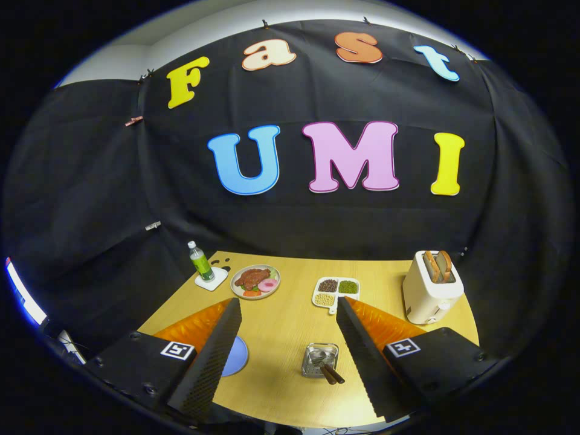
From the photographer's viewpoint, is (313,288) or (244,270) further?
(244,270)

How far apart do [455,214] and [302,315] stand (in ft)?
2.623

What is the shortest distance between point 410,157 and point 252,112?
0.658 meters

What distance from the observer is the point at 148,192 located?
95.9cm

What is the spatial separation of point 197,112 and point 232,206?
0.573 metres

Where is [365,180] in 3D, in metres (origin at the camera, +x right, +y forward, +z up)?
(0.290, 0.717, 0.164)

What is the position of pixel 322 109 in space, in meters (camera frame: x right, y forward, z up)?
(0.123, 0.635, 0.470)

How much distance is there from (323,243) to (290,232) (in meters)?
0.159

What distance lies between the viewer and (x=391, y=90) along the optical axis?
528 millimetres

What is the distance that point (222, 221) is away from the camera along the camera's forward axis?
0.973 metres

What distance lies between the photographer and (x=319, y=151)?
711 millimetres

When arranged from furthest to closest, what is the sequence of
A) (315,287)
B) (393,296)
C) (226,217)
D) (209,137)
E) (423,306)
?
(226,217) > (209,137) > (315,287) > (393,296) > (423,306)

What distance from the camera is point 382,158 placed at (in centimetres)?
66.2

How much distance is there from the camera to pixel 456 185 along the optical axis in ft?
1.990

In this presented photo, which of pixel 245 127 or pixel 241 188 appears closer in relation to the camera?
pixel 245 127

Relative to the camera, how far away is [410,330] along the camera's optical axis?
8.0cm

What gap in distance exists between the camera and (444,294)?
33.4 centimetres

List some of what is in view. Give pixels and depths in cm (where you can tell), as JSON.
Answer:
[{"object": "table", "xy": [286, 326], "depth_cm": 51.1}, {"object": "wire cutlery holder", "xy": [320, 360]}]
